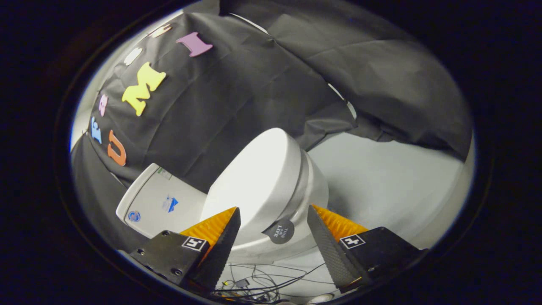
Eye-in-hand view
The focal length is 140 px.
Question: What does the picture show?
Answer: A fisheye view of a two-fingered gripper in front of a white, toilet-like object, with black fabric and colourful letters behind it.

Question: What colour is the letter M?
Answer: Yellow

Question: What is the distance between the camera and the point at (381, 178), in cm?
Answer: 43.5 cm

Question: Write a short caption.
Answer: A gripper faces a white toilet-shaped object before a black cloth backdrop.

